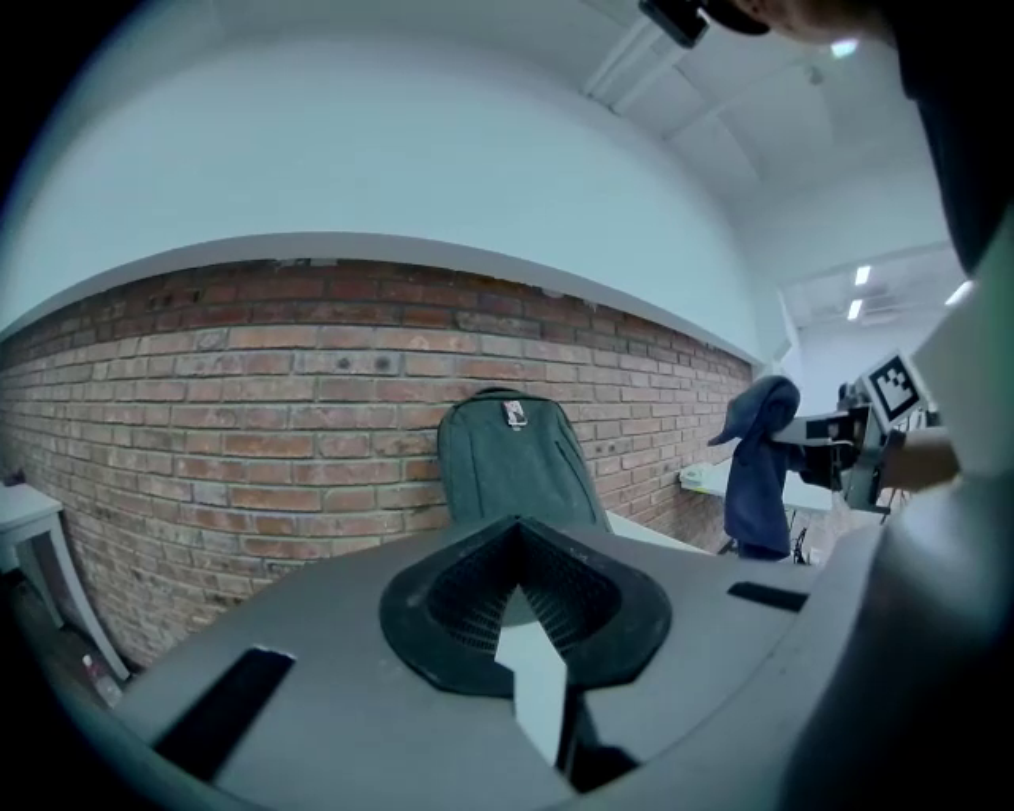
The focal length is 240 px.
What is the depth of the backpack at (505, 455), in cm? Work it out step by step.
Real size: about 27.4 cm
Endpoints: (438, 452), (584, 460)
Size in the image = sqrt((584 - 438)^2 + (460 - 452)^2) = 146 px
Depth = focal length * real size / size in the image = 240 * 27.4 / 146 = 45.0 cm
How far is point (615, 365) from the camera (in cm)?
76.4
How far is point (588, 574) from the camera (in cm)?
6.5
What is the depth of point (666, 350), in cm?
90.2
